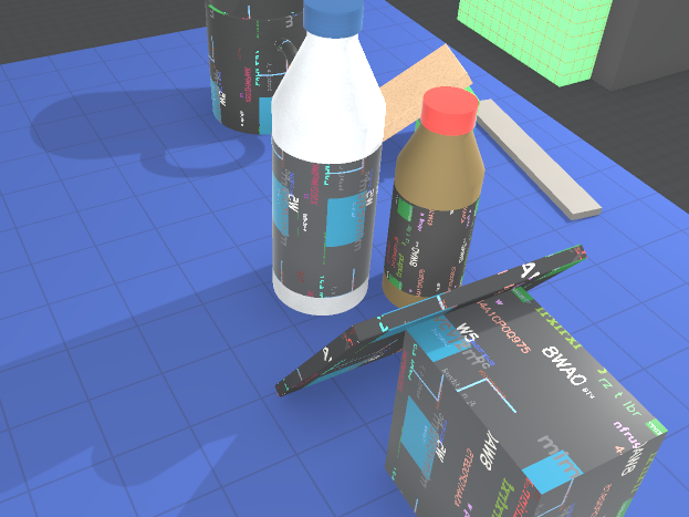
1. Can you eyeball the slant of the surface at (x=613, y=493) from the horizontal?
90 deg.
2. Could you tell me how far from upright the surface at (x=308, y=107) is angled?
26 deg.
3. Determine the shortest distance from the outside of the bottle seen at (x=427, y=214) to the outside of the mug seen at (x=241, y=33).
14.1 cm.
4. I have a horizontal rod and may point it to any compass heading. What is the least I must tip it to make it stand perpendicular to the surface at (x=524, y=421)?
90 deg.
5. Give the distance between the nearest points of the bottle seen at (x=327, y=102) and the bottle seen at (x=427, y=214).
0.9 cm.
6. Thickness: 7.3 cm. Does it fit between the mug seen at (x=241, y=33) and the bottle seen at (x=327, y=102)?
Yes.
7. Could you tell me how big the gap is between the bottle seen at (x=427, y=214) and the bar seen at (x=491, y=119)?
11.5 cm.
